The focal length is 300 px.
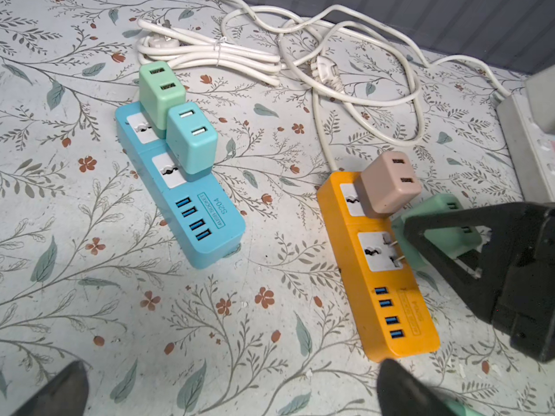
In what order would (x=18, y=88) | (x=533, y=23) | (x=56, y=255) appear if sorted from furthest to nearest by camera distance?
(x=533, y=23)
(x=18, y=88)
(x=56, y=255)

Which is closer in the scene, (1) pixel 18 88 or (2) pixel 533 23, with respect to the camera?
(1) pixel 18 88

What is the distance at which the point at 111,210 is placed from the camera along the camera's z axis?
24.1 centimetres

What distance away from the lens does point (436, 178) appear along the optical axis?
40.4 cm

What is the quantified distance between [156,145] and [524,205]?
9.91 inches

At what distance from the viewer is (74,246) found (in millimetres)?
217

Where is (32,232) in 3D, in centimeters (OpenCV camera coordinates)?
(-19.6, 1.8, 21.1)

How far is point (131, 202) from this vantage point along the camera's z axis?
25.1 centimetres

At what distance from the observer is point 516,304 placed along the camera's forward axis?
173 mm

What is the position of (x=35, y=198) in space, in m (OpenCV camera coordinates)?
(-0.205, -0.008, 0.223)

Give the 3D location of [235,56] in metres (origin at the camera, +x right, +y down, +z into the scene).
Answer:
(-0.052, -0.170, 0.354)

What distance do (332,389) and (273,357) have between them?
0.165 ft

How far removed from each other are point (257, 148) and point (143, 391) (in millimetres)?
237

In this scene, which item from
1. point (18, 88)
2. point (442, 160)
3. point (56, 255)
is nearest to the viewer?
point (56, 255)

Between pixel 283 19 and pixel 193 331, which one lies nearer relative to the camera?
pixel 193 331

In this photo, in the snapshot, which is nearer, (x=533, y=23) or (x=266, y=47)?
(x=266, y=47)

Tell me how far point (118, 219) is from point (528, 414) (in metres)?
0.38

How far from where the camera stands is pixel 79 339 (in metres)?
0.19

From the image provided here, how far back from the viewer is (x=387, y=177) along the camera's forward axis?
26.5cm

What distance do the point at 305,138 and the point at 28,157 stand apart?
287 millimetres

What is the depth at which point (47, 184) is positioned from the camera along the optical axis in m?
0.23

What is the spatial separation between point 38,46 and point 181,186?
0.823ft

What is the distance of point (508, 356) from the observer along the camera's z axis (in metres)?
0.31
